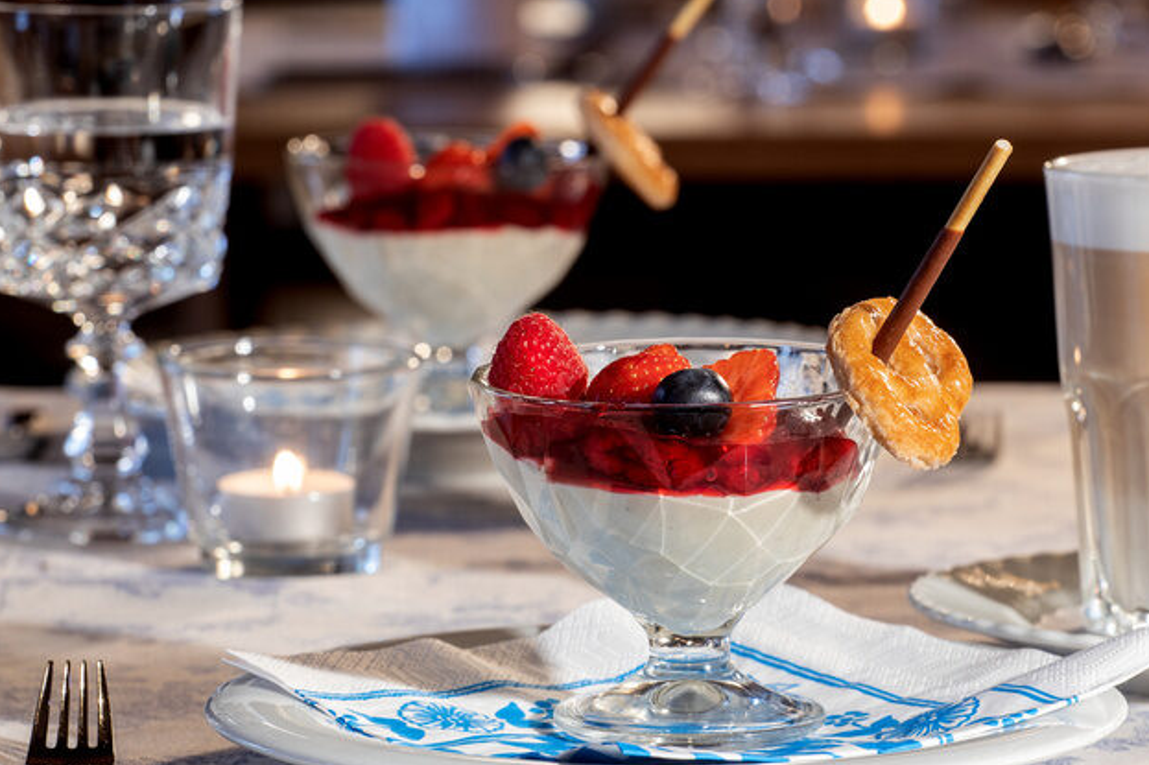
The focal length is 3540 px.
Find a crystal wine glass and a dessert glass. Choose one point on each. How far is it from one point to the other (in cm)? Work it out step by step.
Crystal wine glass: pixel (100, 203), depth ~ 110.6 cm
Dessert glass: pixel (685, 531), depth ~ 80.4 cm
Difference across the image ~ 20.0 cm
Depth difference = 110.6 - 80.4 = 30.2 cm
Distance = sqrt(difference across the image**2 + depth difference**2) = sqrt(20.0**2 + 30.2**2) = 36.2 cm
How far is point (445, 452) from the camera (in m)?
1.13
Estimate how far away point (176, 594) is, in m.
0.98
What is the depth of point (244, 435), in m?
1.03
